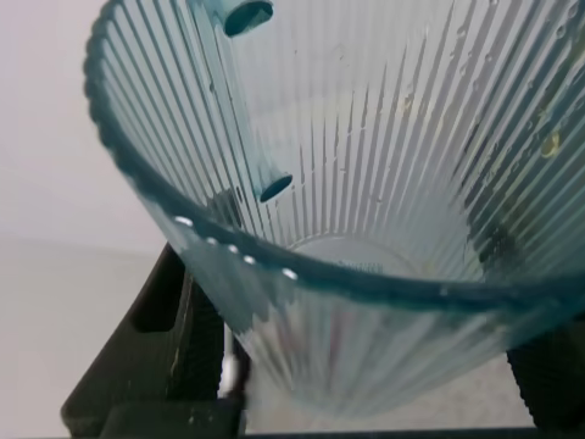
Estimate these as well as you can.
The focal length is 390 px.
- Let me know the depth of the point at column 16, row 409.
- 40.8 centimetres
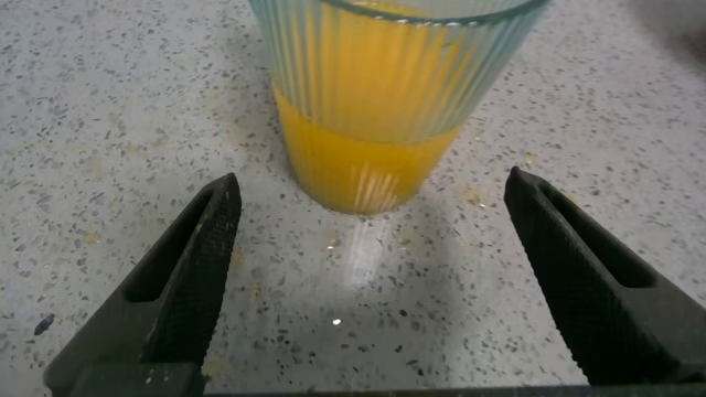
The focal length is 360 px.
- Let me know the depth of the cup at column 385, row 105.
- 9.4 centimetres
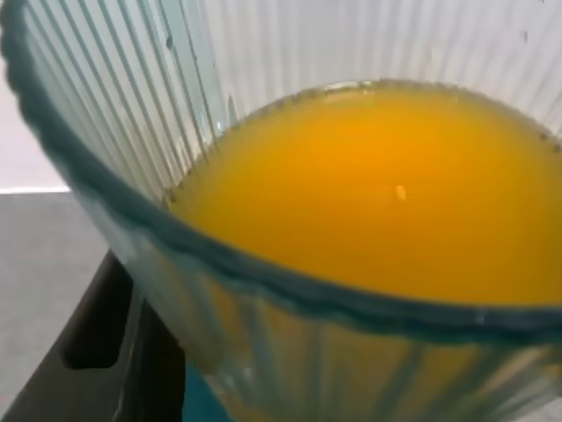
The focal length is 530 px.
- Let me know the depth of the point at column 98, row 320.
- 8.4 centimetres
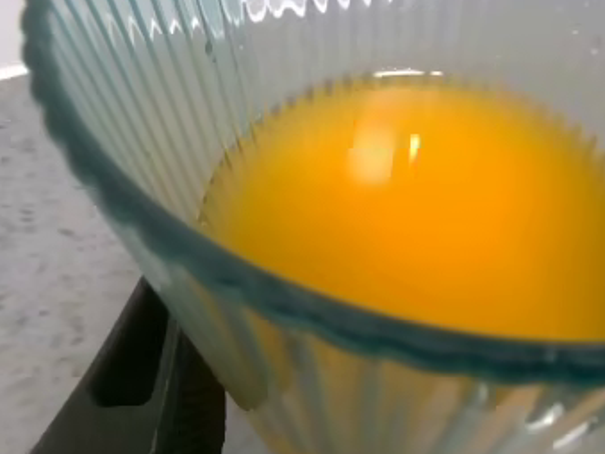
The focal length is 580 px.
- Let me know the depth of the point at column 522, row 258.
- 10.6 centimetres
